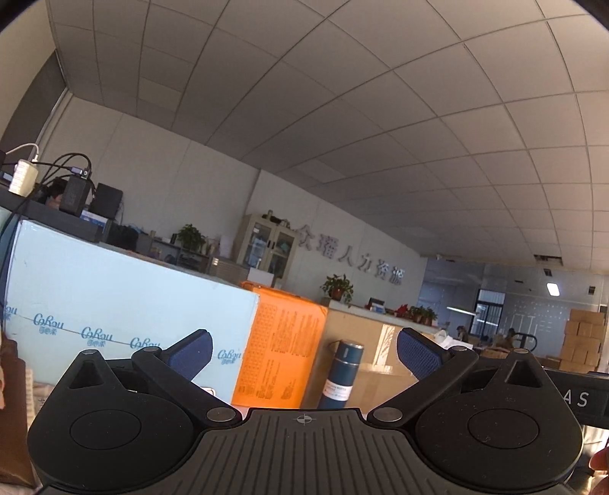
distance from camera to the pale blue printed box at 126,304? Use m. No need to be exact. Seen from the camera, the pale blue printed box at 126,304 lies at a depth of 0.4 metres.
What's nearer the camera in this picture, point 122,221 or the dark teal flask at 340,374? Between point 122,221 and the dark teal flask at 340,374, the one closer to the camera is the dark teal flask at 340,374.
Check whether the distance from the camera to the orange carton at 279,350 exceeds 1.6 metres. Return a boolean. False
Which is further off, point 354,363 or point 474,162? Of point 354,363 and point 474,162, the one farther from the camera is point 474,162.
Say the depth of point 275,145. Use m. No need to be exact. By my estimate, point 275,145 is 3.4 metres from the camera.
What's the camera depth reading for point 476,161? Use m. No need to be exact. Point 476,161 is at a depth of 2.3 metres.
